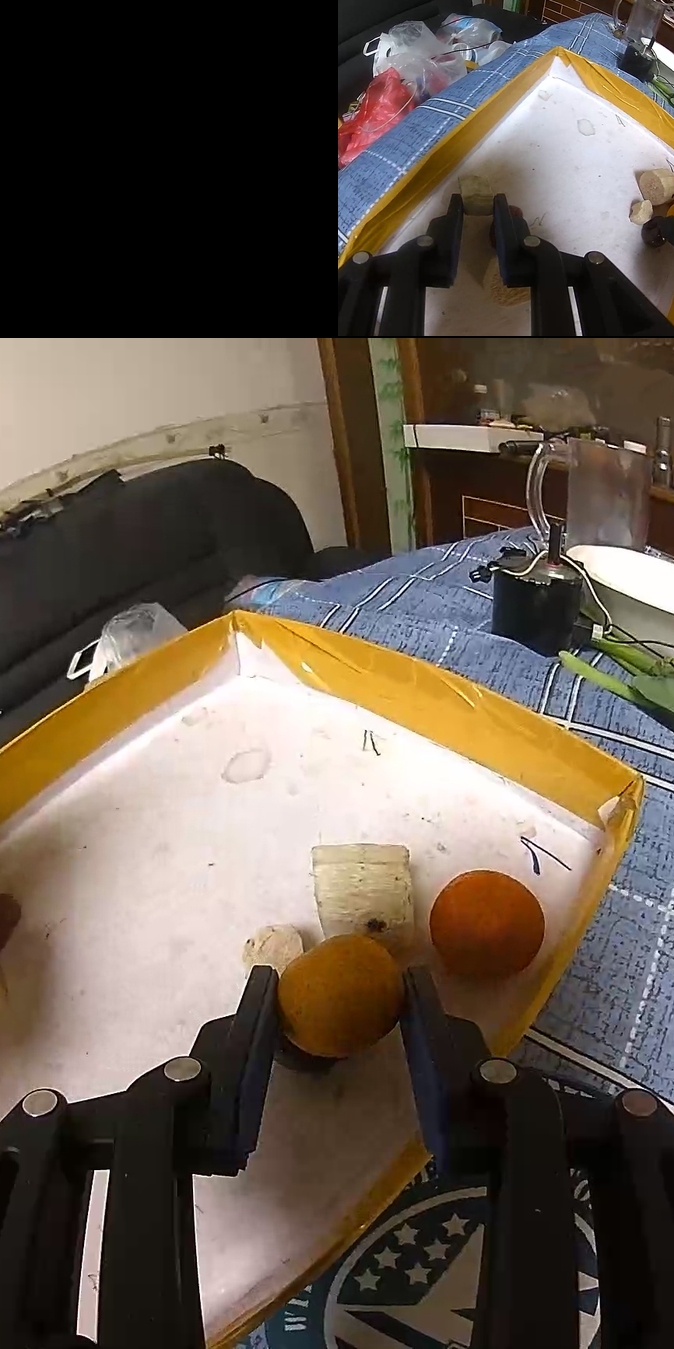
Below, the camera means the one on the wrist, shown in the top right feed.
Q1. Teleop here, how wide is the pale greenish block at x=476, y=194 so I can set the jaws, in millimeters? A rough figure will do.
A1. The pale greenish block at x=476, y=194 measures 17 mm across.

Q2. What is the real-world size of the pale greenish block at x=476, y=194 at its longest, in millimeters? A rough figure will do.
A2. At its longest, the pale greenish block at x=476, y=194 measures roughly 24 mm.

